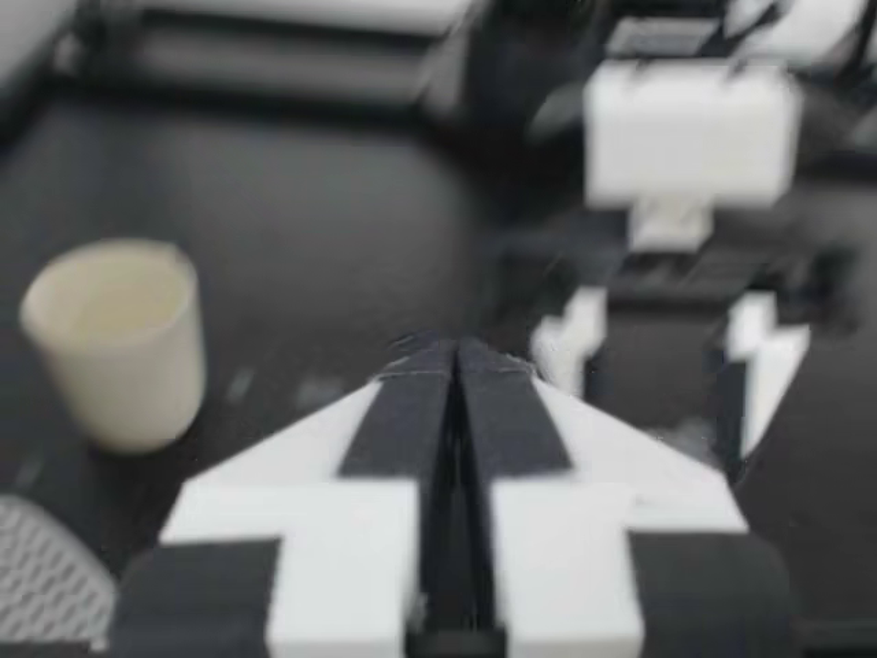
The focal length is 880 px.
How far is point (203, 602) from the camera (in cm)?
5.5
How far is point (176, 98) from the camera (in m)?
0.675
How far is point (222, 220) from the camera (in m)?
0.583
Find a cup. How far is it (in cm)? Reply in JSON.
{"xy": [111, 315], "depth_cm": 45.1}
